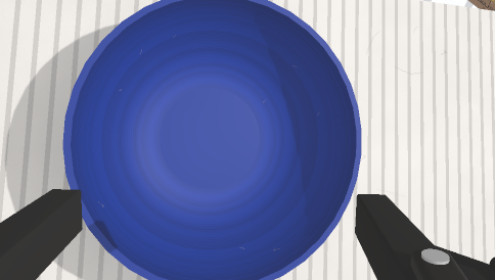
The nearer to the camera, of the spot at pixel (375, 42) and the spot at pixel (286, 61), is the spot at pixel (286, 61).
From where the picture was taken, the bowl at (213, 142) is about 24.4 cm away.
Between the spot at pixel (253, 114) and the spot at pixel (134, 233), the greater distance from the camera belongs to the spot at pixel (253, 114).
The camera is separated from the spot at pixel (6, 205) by 22.2 cm.
The camera is separated from the spot at pixel (457, 8) by 29.0 cm.
The image puts the spot at pixel (394, 66) at a depth of 27.7 cm.
